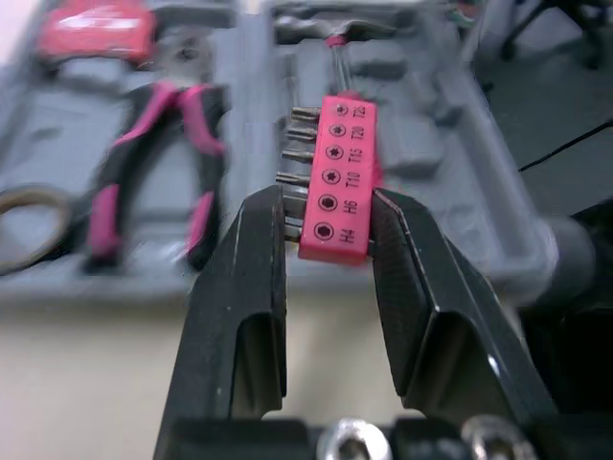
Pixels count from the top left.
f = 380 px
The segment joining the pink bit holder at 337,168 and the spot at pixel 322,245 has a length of 2cm.
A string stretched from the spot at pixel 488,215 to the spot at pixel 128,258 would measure 17cm.
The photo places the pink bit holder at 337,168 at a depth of 10cm.
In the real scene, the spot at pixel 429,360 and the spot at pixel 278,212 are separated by 4cm, point to point.
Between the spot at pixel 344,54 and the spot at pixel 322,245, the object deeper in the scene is the spot at pixel 344,54.
